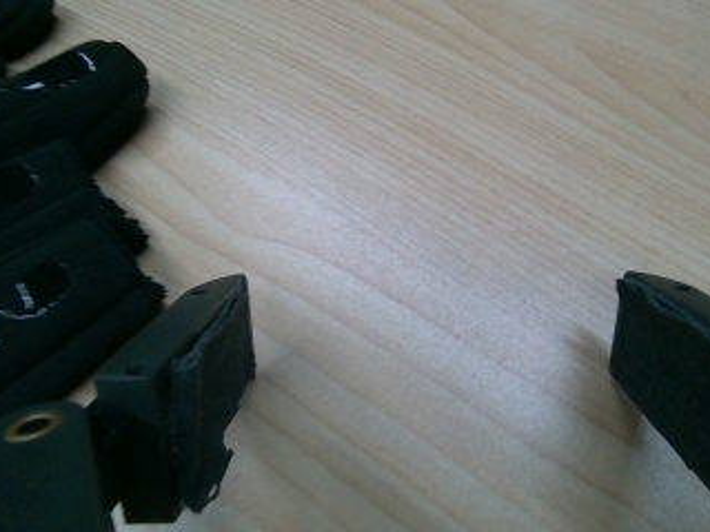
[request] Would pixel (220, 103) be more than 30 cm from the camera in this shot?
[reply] Nope
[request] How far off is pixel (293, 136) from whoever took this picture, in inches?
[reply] 5.5
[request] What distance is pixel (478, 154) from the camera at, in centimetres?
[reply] 13.2
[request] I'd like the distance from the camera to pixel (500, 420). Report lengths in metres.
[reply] 0.098
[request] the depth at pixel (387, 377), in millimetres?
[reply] 104
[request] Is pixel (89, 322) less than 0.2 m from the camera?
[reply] Yep
